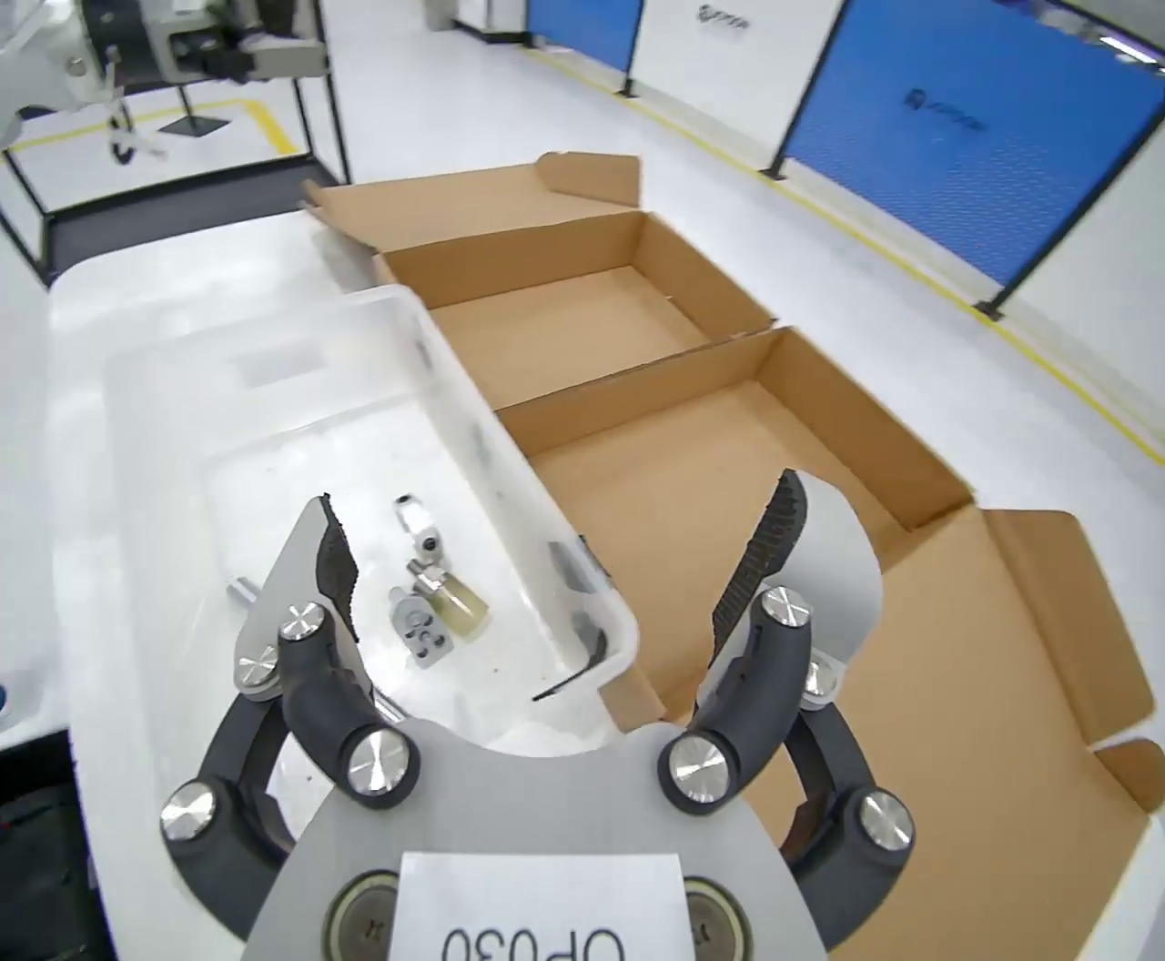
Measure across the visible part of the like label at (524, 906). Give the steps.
Real size ≈ 3.3 cm
Opposite edges: (395, 906), (686, 906)
Apparent size = 686 - 395 = 291 px
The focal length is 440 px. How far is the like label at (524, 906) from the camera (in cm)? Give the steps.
Depth = focal length × real size / apparent size = 440 × 3.3 / 291 = 5.0 cm
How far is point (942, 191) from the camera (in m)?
2.194
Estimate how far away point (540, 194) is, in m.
0.504
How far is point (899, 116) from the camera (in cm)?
220.8
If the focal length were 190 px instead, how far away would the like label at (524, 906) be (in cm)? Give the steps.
Depth = focal length × real size / apparent size = 190 × 3.3 / 291 = 2.2 cm
